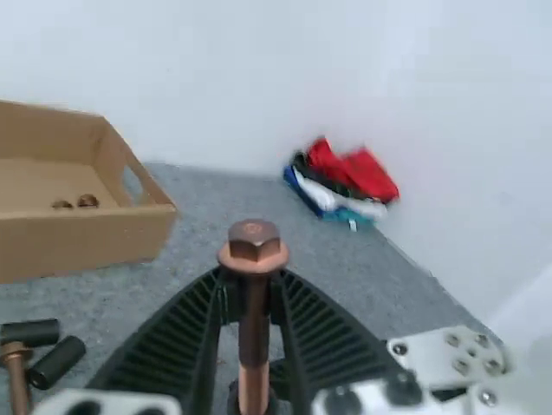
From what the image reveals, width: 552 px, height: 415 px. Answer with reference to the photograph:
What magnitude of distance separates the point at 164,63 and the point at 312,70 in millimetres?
256

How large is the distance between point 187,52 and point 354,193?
1.165 feet

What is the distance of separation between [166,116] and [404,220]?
464mm

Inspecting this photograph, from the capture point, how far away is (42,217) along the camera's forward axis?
287mm

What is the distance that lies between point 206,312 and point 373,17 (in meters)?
0.678

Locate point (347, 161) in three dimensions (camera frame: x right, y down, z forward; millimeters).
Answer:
(142, -91, 771)

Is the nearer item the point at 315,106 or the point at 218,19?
the point at 218,19

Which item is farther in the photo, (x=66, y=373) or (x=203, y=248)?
(x=203, y=248)

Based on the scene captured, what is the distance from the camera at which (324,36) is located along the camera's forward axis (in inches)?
24.71

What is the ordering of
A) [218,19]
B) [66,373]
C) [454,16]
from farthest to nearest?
[454,16]
[218,19]
[66,373]

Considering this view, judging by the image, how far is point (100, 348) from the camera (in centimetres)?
29.9

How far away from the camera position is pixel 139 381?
0.082 m

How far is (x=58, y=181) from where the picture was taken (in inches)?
17.41

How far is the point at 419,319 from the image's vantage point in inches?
22.27

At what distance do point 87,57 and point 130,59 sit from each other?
50mm

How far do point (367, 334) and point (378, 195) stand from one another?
0.649m

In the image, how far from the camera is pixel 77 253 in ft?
1.092

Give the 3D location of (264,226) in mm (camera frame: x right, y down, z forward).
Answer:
(-4, 6, 127)

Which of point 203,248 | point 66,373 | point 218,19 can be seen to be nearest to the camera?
point 66,373

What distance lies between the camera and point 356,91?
749 millimetres

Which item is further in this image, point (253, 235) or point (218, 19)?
point (218, 19)

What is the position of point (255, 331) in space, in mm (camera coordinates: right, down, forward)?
(-7, 42, 134)

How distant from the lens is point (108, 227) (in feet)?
1.097
